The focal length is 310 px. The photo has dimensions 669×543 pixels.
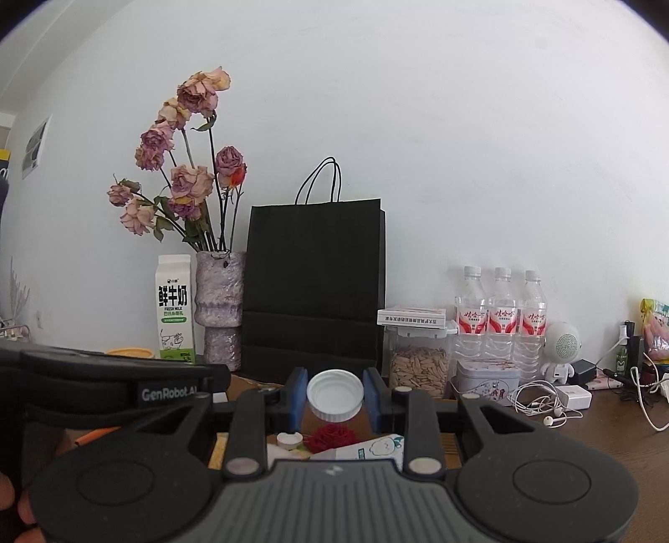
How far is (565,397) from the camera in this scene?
0.384m

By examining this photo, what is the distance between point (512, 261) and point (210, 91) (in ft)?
2.012

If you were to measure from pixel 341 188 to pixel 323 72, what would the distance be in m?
0.326

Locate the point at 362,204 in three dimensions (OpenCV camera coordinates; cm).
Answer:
(4.5, -16.0, 49.4)

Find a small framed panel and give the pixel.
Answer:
[37, 146]

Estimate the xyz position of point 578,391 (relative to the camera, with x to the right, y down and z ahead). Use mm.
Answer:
(411, 151, 390)

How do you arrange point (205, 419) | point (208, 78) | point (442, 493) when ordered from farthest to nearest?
point (208, 78), point (205, 419), point (442, 493)

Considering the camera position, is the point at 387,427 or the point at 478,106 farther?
the point at 478,106

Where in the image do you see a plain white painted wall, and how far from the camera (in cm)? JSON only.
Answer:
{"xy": [459, 146], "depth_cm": 54.9}

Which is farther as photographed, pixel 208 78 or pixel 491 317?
pixel 491 317

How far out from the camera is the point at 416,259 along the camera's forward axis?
590 mm

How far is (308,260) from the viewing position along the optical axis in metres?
0.532

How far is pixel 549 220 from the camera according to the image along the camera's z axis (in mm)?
513

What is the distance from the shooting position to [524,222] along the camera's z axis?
0.528 metres

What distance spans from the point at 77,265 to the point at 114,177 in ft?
1.234

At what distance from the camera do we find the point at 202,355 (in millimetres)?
617

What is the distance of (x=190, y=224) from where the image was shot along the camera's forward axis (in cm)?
56.8

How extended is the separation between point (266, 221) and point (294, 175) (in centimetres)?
15.9

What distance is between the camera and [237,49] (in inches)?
25.84
